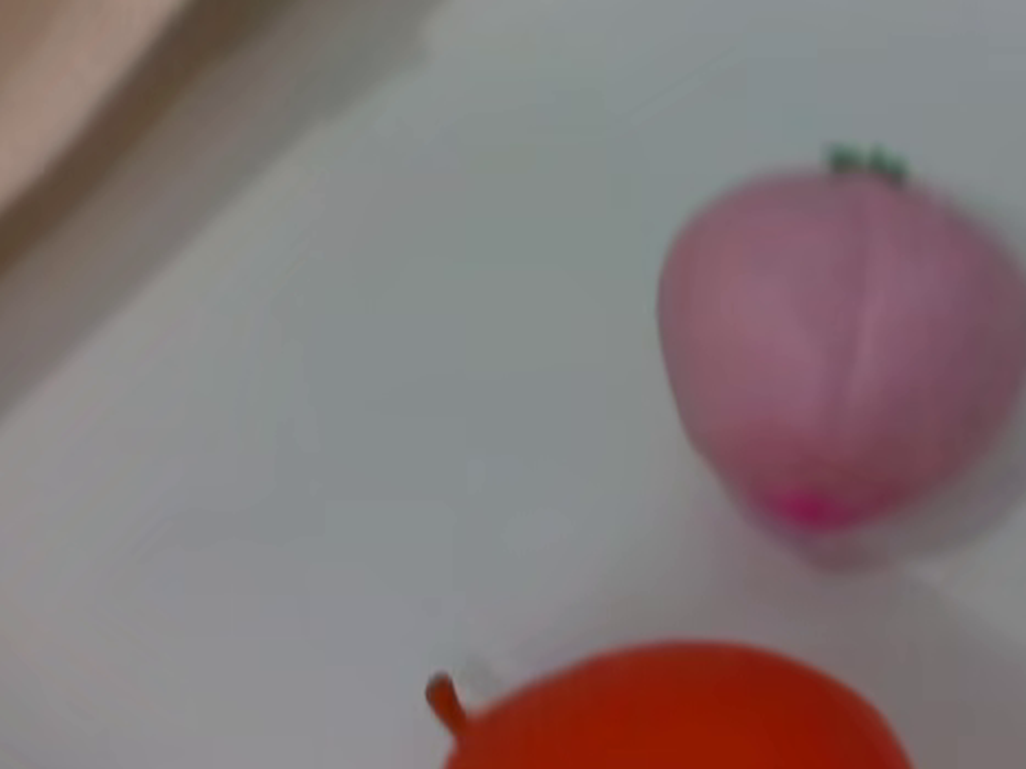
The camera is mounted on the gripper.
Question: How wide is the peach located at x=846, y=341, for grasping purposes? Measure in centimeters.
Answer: My estimate is 6.3 cm.

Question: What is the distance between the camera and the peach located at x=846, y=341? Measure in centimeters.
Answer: That's 22.3 cm.

